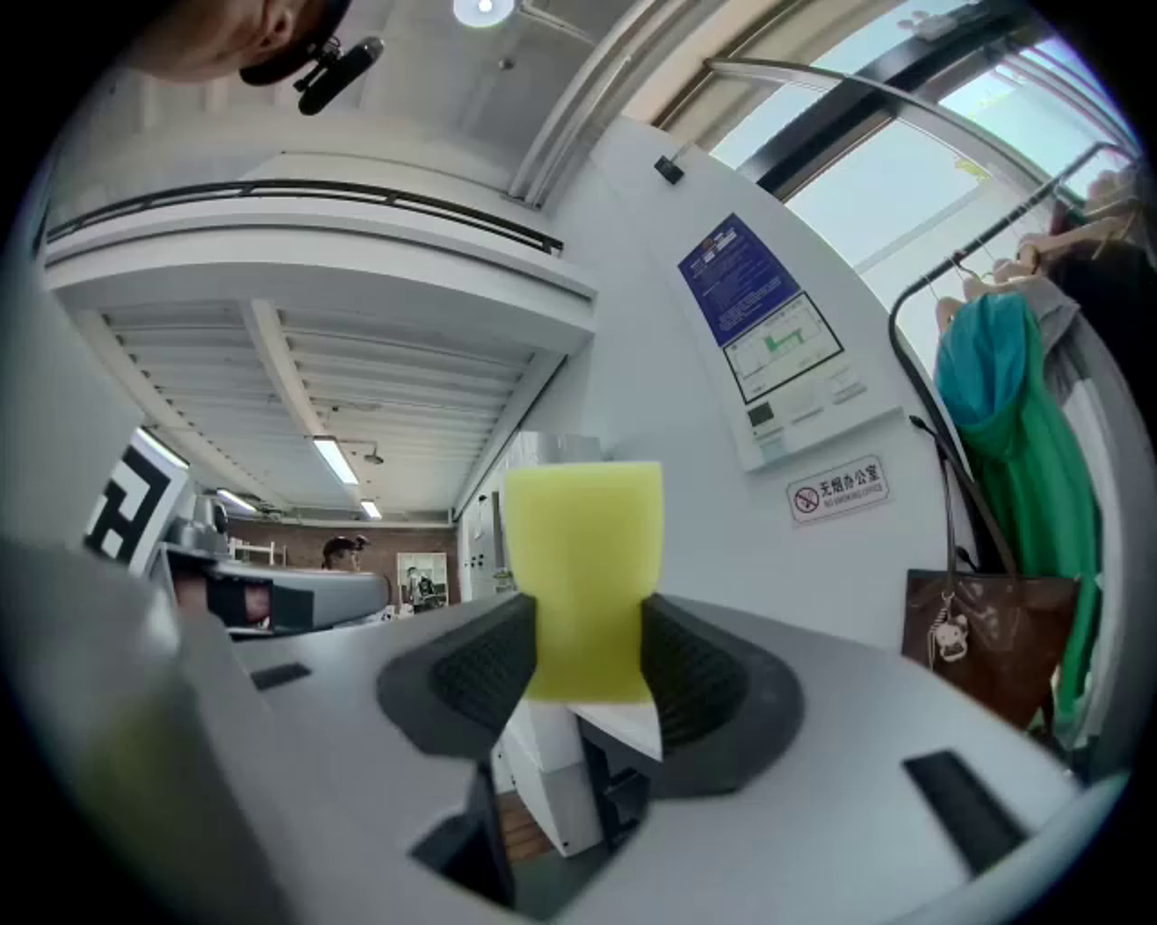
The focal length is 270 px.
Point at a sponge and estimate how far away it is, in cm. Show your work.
Pixel: (584, 575)
Opposite edges: (517, 585), (657, 585)
Apparent span = 657 - 517 = 140 px
Real span ≈ 5.5 cm
Depth = focal length × real span / apparent span = 270 × 5.5 / 140 = 10.6 cm
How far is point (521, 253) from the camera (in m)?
1.31
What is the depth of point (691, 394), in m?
0.93
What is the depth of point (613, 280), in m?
1.40
